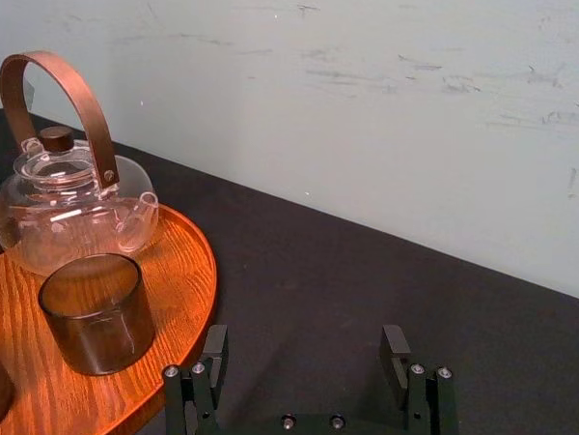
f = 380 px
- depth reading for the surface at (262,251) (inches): 15.6
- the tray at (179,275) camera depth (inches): 13.9
